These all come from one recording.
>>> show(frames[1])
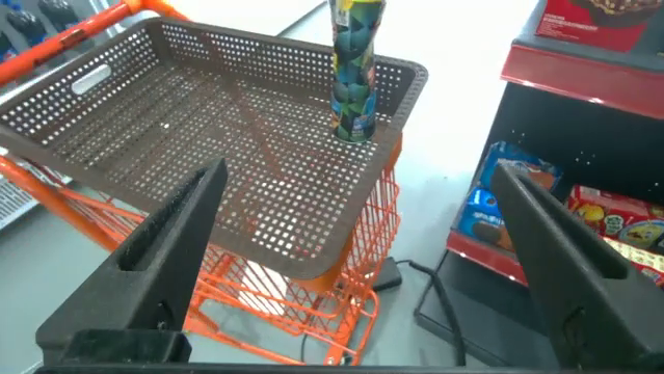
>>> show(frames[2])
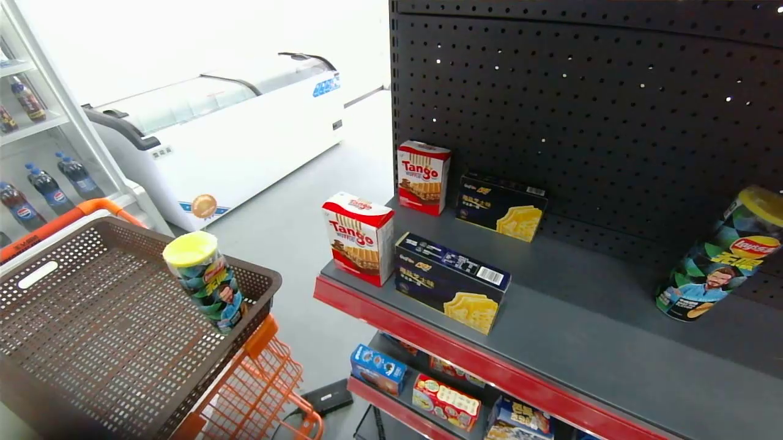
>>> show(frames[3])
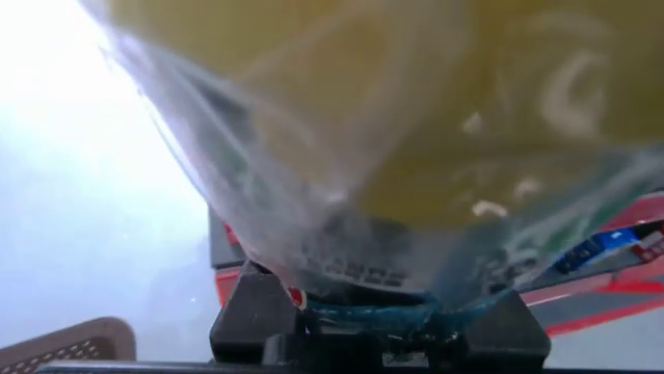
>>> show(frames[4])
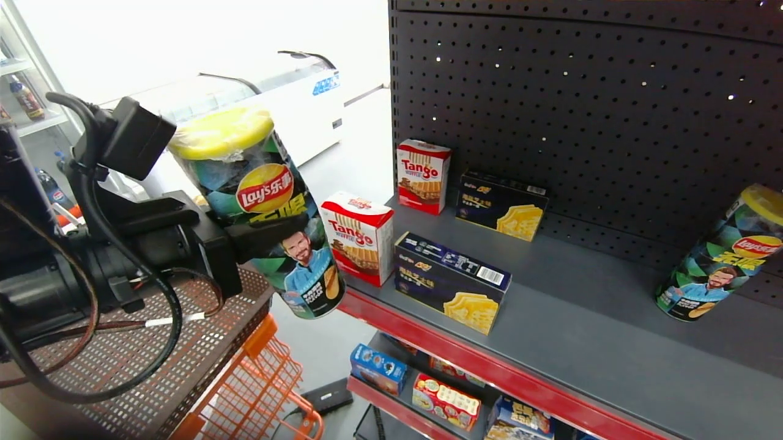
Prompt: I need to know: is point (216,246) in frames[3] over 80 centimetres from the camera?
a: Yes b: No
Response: b

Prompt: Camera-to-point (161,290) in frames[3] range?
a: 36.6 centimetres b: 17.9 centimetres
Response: a

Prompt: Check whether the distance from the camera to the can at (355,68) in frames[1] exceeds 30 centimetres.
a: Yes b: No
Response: a

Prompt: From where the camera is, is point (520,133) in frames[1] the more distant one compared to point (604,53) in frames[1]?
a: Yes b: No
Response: a

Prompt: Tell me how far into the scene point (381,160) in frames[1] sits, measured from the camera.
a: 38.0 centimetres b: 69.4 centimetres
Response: a

